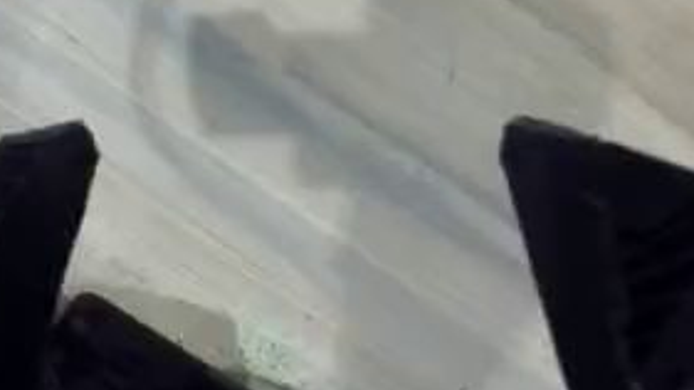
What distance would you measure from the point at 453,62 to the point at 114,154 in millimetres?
170

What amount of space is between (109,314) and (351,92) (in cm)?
16.8

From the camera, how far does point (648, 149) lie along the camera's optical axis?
1.477 ft

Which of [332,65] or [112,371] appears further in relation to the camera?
[112,371]

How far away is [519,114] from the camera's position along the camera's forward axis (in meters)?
0.439

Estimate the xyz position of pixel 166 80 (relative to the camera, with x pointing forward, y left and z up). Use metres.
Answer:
(0.426, 0.087, 0.055)

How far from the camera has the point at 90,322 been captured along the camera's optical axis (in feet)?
1.507

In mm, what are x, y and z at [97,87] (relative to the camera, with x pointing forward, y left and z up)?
(426, 120, 52)

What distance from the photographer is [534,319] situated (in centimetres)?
48.2

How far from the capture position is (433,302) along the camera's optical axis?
47.6cm

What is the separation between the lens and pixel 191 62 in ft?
1.389

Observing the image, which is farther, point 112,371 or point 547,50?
point 112,371

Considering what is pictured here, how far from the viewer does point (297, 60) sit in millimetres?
425

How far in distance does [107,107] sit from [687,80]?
0.913ft

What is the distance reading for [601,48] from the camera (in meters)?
0.430

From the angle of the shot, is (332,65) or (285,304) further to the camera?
(285,304)

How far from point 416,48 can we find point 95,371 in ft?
0.751

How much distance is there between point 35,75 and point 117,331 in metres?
0.137

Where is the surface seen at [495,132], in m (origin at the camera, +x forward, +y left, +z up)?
(0.443, -0.071, 0.031)

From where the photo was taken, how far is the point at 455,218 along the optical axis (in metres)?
0.459

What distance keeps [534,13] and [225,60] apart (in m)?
0.147
